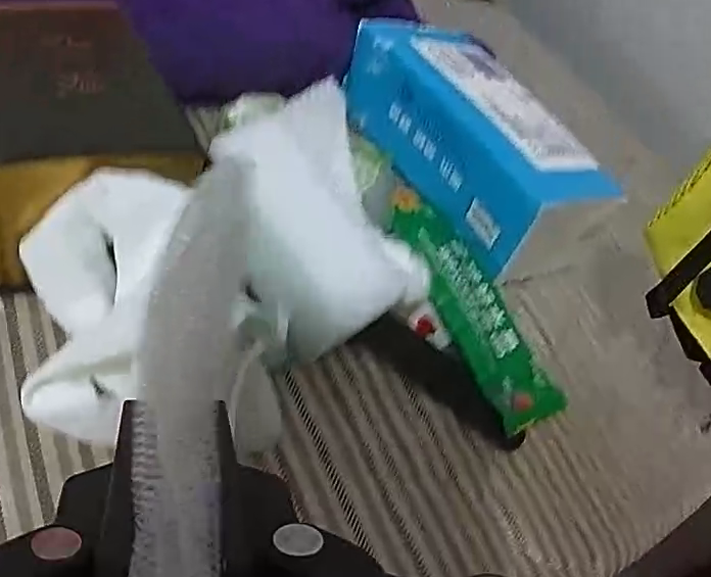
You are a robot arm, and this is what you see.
From the lens, the point at column 305, row 345 is about 0.205 metres away.
From the lens, the green packet near column 477, row 328 is about 0.279 metres away.
From the lens, the brown-and-gold box near column 68, row 103 is about 0.189 metres away.
From the lens, the blue tissue box near column 467, row 144 is about 0.300 metres away.
